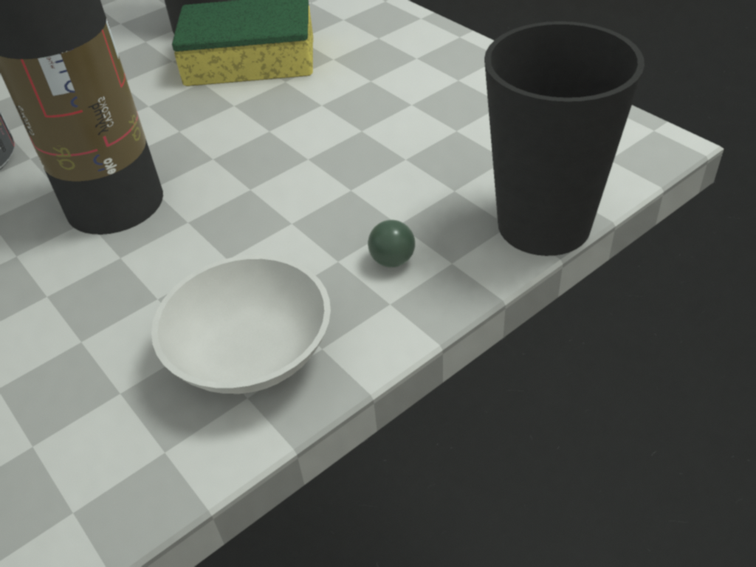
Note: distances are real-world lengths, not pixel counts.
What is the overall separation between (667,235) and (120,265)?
49.62 inches

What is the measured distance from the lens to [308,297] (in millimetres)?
392

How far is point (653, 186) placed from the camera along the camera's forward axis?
1.519ft

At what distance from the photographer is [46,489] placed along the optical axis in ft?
1.127

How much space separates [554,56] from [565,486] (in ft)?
2.798

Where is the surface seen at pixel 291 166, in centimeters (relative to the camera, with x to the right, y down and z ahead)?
(-5.5, -7.5, 50.0)

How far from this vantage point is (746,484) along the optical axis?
3.657ft

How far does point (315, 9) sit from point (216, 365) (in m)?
0.383

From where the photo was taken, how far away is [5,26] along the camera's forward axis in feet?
1.218

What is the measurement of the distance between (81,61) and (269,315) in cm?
15.9

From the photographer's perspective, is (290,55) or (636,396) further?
(636,396)

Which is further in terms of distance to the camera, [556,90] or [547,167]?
[556,90]

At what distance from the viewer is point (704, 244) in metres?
1.465

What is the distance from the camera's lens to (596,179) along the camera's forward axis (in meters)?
0.390

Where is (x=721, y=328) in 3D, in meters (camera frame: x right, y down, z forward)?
(0.581, 0.077, 1.319)

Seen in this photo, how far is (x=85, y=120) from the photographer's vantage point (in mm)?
412

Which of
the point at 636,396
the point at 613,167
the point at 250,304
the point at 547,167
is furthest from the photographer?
the point at 636,396
